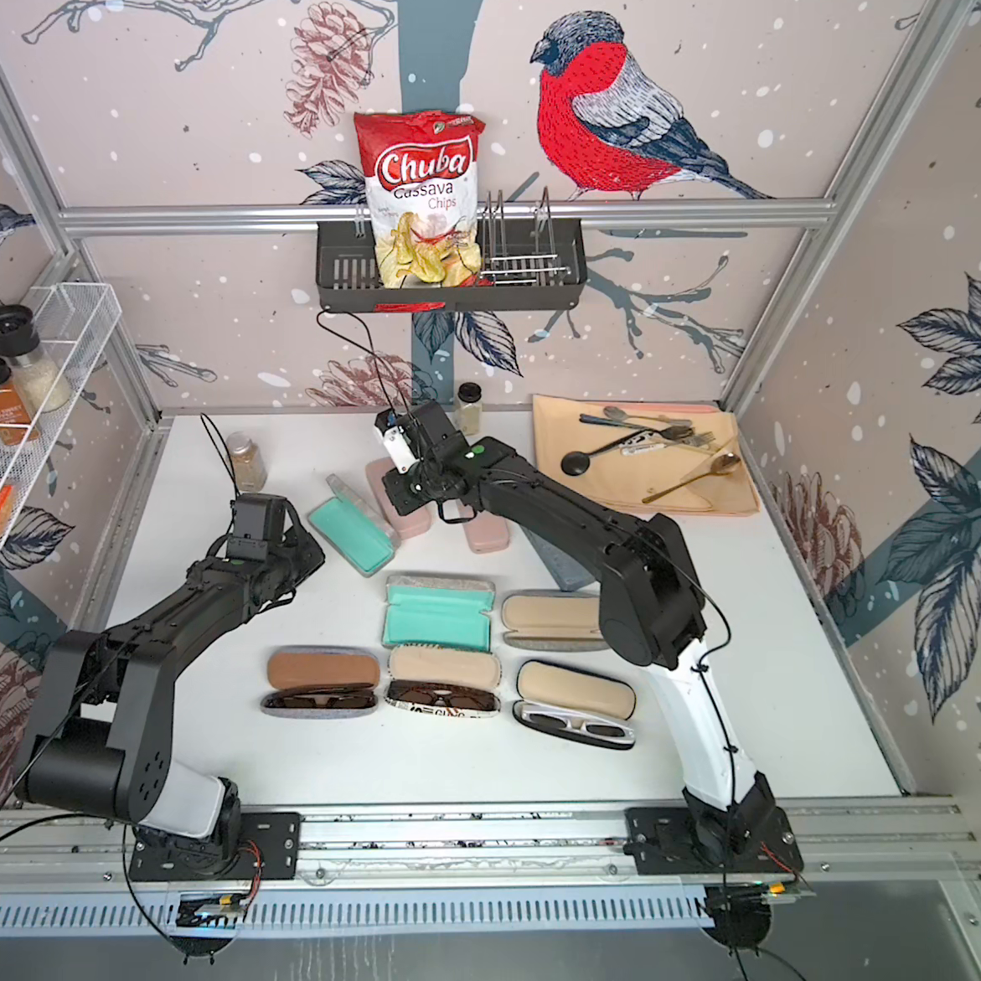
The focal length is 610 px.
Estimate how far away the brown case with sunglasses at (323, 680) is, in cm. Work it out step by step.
Physical size ≈ 17.1 cm
Opposite edges: (264, 680), (382, 680)
Size in the image = 382 - 264 = 118 px
Distance from the camera = focal length · physical size / size in the image = 610 · 17.1 / 118 = 88.4 cm
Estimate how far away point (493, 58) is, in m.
0.823
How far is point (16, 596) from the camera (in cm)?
87.3
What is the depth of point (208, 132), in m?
0.885
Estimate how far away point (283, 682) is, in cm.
87.3
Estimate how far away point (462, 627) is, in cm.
92.1
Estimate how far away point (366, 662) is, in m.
0.857
